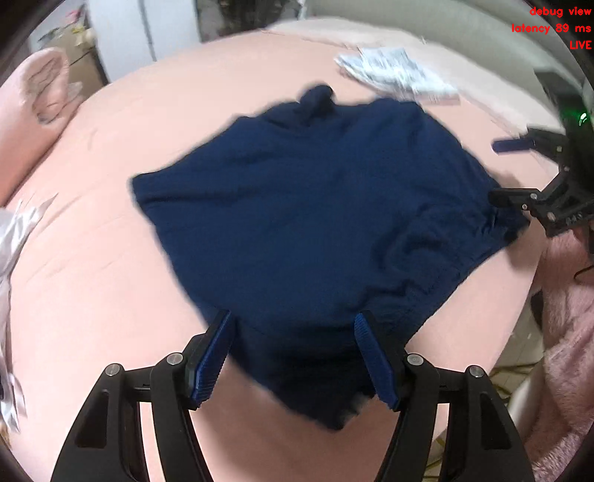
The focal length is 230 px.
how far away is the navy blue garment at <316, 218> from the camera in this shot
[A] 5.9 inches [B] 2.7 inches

A

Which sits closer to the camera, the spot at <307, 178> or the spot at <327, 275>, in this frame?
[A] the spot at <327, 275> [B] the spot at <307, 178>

A

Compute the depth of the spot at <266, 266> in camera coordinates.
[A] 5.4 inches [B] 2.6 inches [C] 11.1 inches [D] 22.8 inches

A

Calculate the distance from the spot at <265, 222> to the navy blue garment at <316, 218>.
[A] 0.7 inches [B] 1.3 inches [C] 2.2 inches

B

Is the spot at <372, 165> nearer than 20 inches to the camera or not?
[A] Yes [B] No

A

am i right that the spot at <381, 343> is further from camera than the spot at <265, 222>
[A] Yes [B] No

B

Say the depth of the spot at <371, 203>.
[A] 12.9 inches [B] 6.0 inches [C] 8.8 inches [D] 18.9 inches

B

